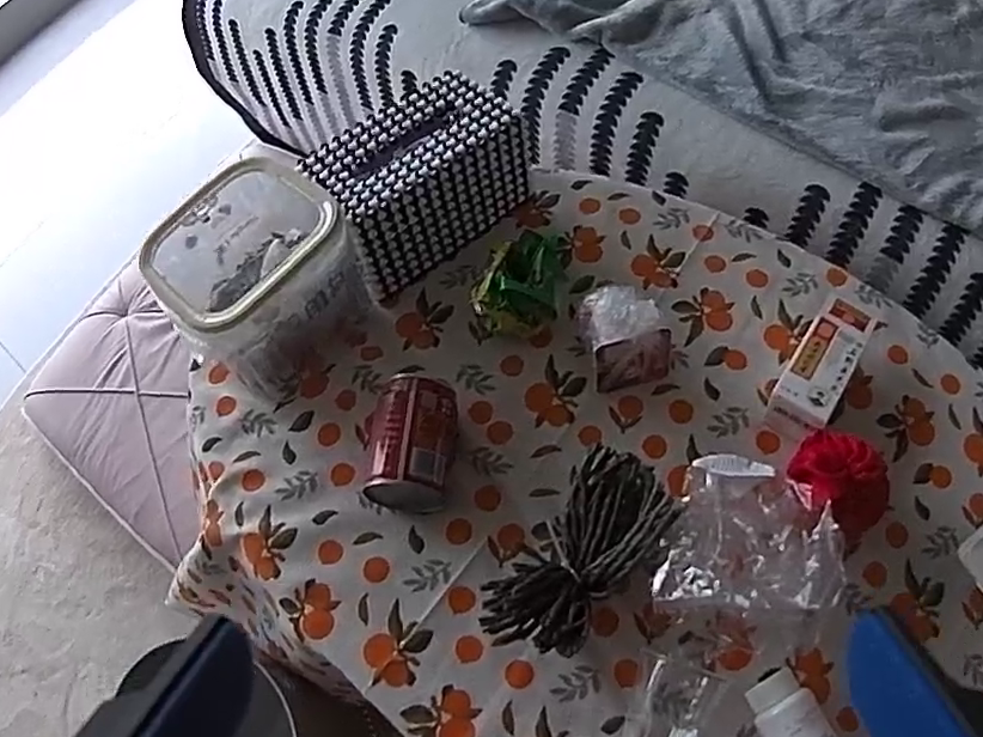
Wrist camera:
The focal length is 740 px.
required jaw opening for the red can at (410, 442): 6.7 centimeters.
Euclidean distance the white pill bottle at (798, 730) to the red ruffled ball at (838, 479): 17.1 centimeters.
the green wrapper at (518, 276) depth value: 61.1 centimeters.
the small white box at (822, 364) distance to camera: 54.7 centimeters.
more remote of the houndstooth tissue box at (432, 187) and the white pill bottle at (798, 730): The houndstooth tissue box.
